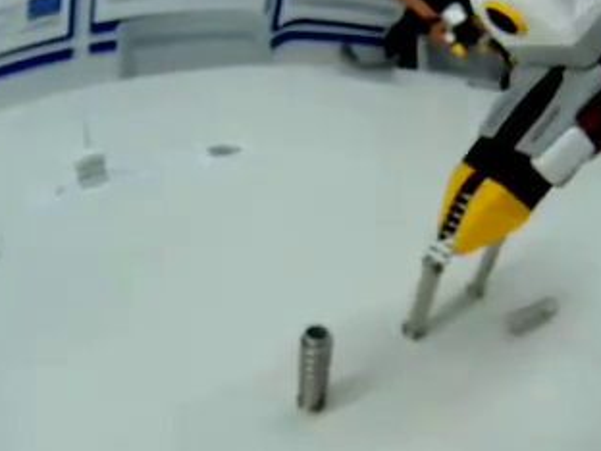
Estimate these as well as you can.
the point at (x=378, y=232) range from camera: 37 centimeters
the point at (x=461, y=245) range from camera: 21 centimeters
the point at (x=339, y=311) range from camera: 28 centimeters
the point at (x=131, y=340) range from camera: 25 centimeters
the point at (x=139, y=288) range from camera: 29 centimeters
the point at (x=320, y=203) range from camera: 41 centimeters
